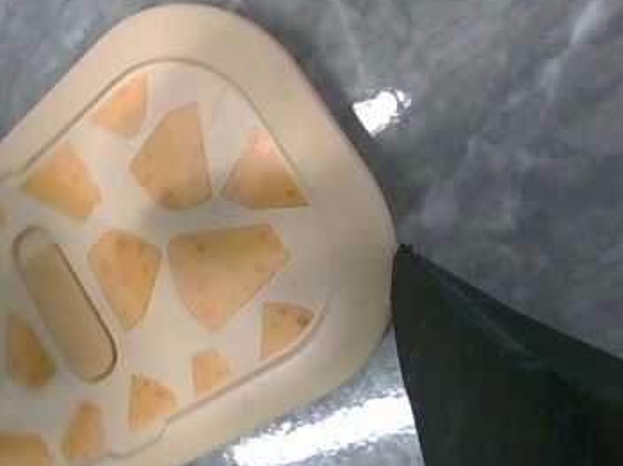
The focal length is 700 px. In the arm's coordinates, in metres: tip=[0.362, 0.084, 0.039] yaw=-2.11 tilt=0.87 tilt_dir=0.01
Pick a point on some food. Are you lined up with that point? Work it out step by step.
Food: pixel (223, 265)
Going straight down, the gripper lands at: (234, 249)
Error right in the image ≈ -0.003 m
Error up in the image ≈ -0.004 m
Image right, in the arm's axes = (cos(yaw), sin(yaw)) = (cos(-2.11), sin(-2.11)) = (-0.513, -0.858)
Image up, in the arm's axes = (-sin(yaw), cos(yaw)) = (0.858, -0.513)
Move = error right × image right + error up × image up = -0.003 × (-0.513, -0.858) + (-0.004) × (0.858, -0.513) = (-0.002, 0.005) m
Goal = tip + move = (0.362, 0.084) + (-0.002, 0.005) = (0.360, 0.089) m
Distance to move = √((-0.002)² + 0.005²) = 0.005 m
Lined up (within 0.02 m)? 0.005 < 0.02, so yes
